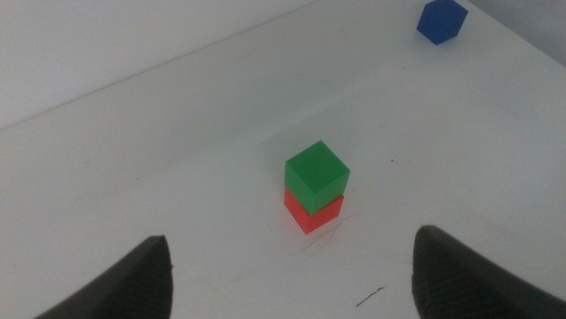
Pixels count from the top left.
Prompt: Seen from the camera, which direction should I sweep my arm to get from the green cube at x=317, y=173 over to the blue cube at x=443, y=17: right or left?
Response: right

Prompt: With the camera turned upside down around its lens axis, which side of the blue cube at x=443, y=17 would the green cube at x=317, y=173 be on, right or left?
Response: right

Prompt: Would a line sliding down from the top of the photo reach the green cube at x=317, y=173 before the blue cube at x=443, y=17?
Response: no

